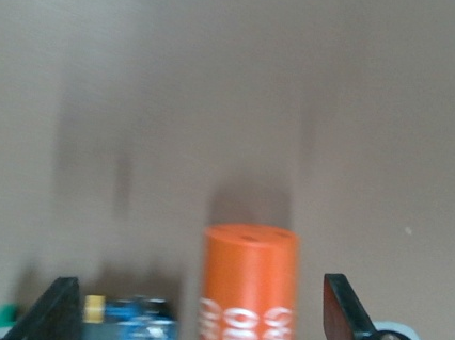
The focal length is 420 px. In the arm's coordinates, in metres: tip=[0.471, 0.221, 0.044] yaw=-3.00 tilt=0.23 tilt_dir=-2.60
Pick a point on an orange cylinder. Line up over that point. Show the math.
Orange cylinder: at (246, 321)
Where the gripper would land: (189, 248)
Offset right in the picture ≈ 0.020 m
Offset up in the picture ≈ -0.023 m
Picture right, in the arm's axes = (cos(yaw), sin(yaw)) = (cos(-3.00), sin(-3.00)) = (-0.990, -0.141)
Picture up, in the arm's axes = (-sin(yaw), cos(yaw)) = (0.141, -0.990)
Move = offset right × picture right + offset up × picture up = 0.020 × (-0.990, -0.141) + (-0.023) × (0.141, -0.990) = (-0.023, 0.020) m
New position = tip + move = (0.471, 0.221) + (-0.023, 0.020) = (0.448, 0.241) m
Distance to move = √((-0.023)² + 0.020²) = 0.030 m
Lined up to begin with (within 0.02 m)? 0.030 ≥ 0.02, so no
